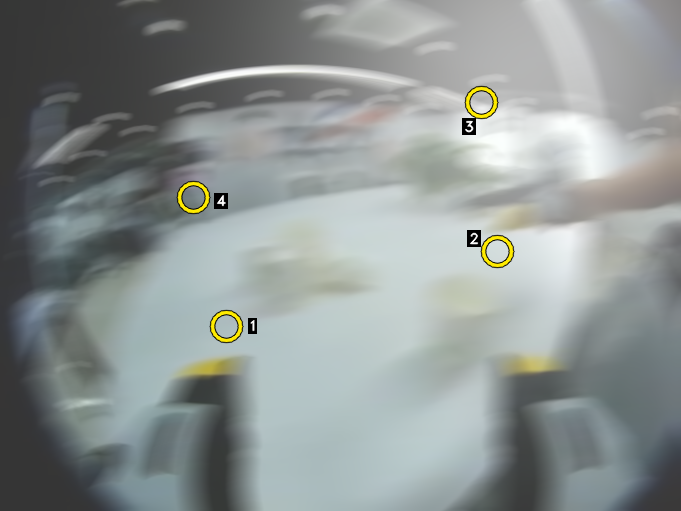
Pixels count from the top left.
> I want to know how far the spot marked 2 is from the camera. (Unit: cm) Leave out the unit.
50.2
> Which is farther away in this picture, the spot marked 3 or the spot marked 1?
spot marked 3
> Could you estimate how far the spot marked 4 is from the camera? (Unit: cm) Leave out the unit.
225.0
